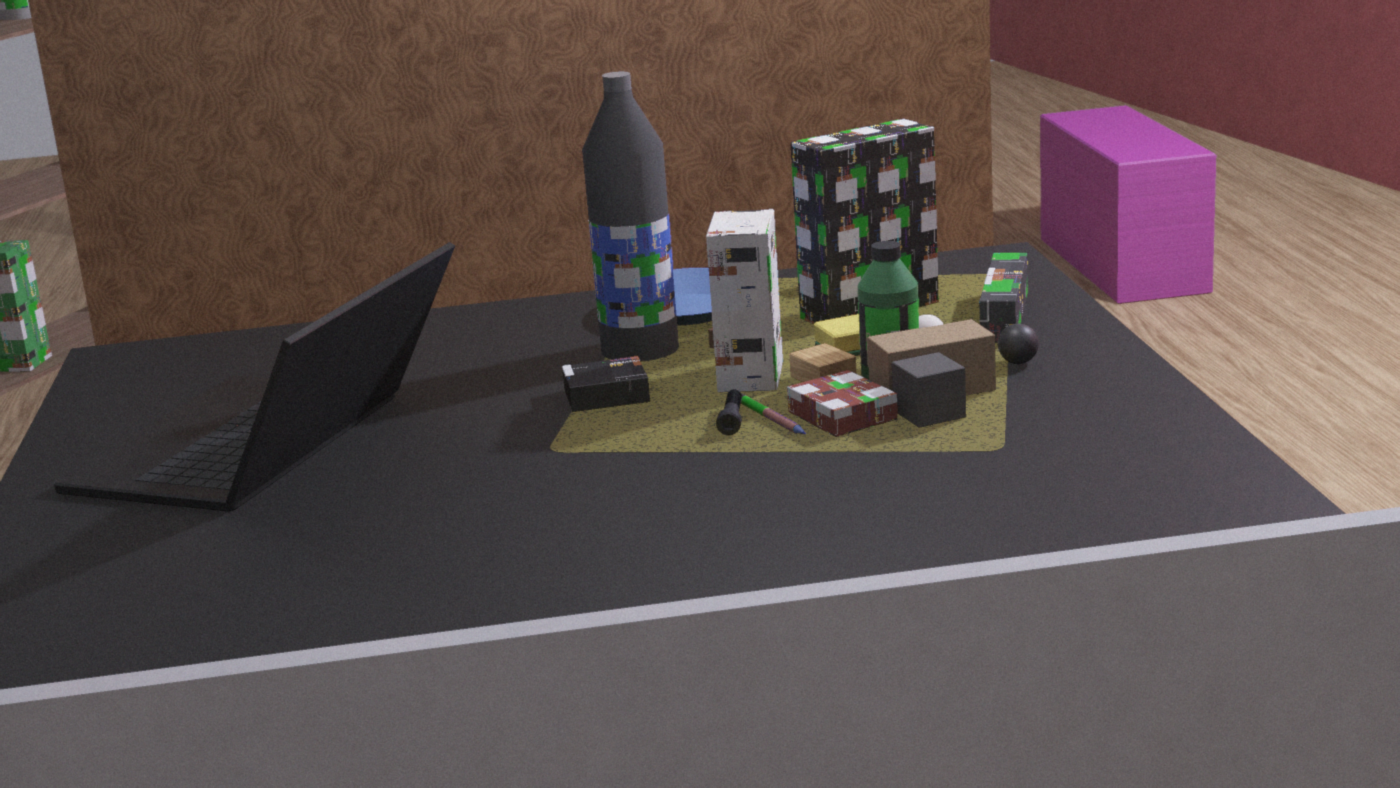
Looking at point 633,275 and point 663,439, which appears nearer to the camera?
point 663,439

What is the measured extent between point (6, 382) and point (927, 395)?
1412mm

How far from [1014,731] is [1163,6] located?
15.312ft

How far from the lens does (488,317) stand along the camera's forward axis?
226.0 centimetres

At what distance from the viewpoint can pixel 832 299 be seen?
2.110 meters

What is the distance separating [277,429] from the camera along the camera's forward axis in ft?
5.731

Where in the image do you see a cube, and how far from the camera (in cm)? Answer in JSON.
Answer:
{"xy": [929, 389], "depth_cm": 181.9}

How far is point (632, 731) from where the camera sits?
1.204 meters

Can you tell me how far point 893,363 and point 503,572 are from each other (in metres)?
0.480

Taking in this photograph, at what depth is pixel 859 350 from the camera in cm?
203.5

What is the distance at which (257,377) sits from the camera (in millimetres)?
2076

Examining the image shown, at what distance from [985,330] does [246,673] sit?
3.184 feet

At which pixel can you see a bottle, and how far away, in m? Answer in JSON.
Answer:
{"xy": [885, 298], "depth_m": 1.919}

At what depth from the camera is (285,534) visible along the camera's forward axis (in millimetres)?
1698

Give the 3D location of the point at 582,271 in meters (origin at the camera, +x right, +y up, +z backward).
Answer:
(-0.158, 0.165, -2.524)

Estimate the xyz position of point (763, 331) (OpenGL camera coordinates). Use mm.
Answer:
(65, 64, -1931)

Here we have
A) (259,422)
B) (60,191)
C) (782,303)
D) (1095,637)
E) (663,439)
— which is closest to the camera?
(1095,637)

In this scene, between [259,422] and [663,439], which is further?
[663,439]

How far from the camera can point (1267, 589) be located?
1237mm
